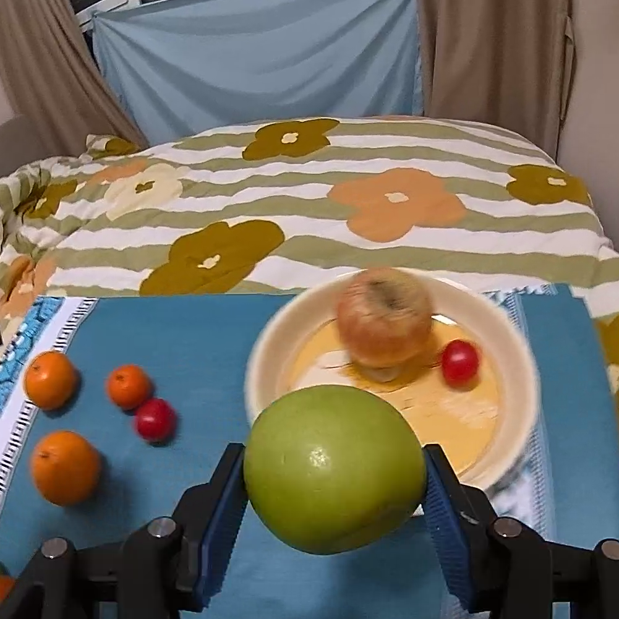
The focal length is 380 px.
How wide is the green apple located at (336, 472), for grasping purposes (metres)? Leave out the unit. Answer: 0.050
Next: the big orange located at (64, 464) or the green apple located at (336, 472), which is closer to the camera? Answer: green apple
